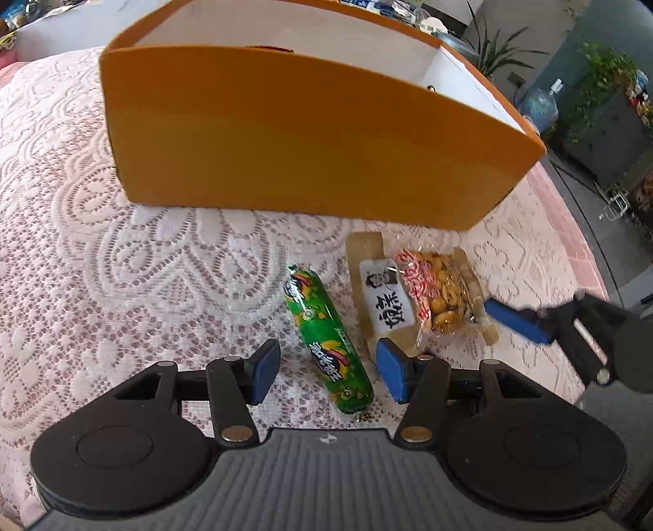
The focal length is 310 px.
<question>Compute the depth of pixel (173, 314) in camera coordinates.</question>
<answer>Approximately 15.6cm</answer>
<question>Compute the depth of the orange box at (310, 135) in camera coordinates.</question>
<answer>Approximately 15.5cm</answer>
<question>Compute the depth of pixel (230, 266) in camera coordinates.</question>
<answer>Approximately 18.2cm</answer>
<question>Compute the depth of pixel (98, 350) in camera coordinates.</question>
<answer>Approximately 13.1cm</answer>
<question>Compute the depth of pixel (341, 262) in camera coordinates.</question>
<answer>Approximately 20.7cm</answer>
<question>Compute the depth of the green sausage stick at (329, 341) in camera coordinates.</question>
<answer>Approximately 15.6cm</answer>
